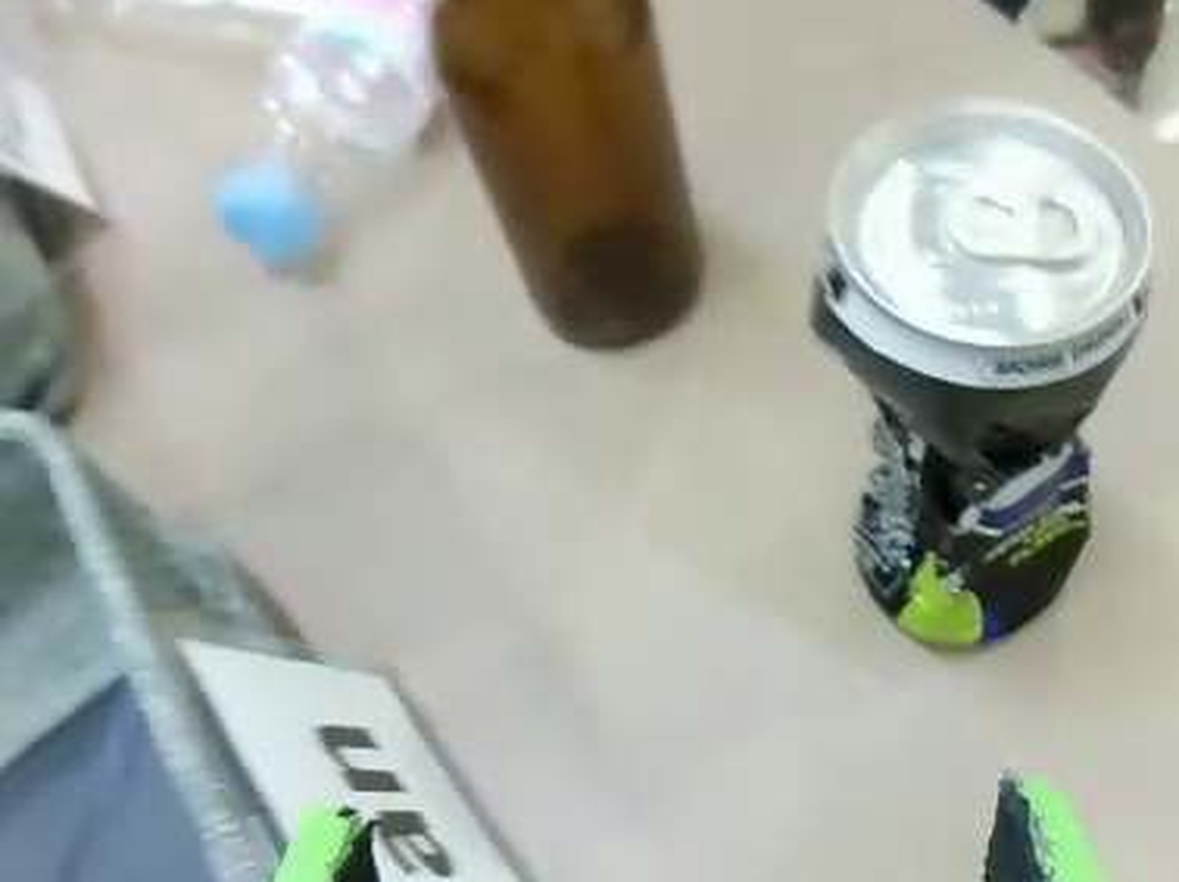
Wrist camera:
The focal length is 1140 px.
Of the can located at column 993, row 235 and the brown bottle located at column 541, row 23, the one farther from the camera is the brown bottle.
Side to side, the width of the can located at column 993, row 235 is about 4.5 cm.
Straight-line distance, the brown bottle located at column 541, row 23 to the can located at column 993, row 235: 11.4 cm.
